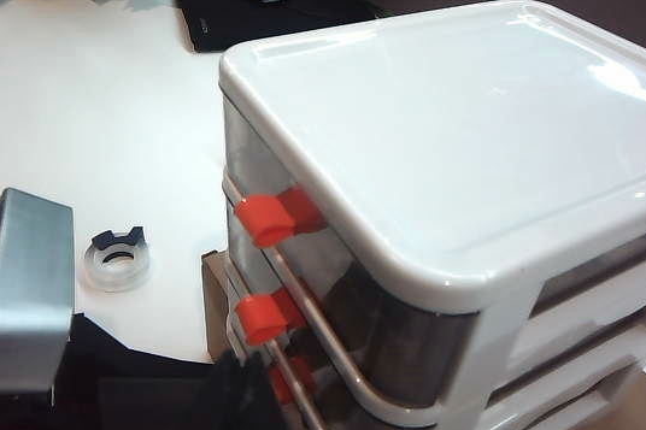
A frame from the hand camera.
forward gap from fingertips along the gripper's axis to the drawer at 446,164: 68 millimeters.
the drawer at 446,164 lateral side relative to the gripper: Right.
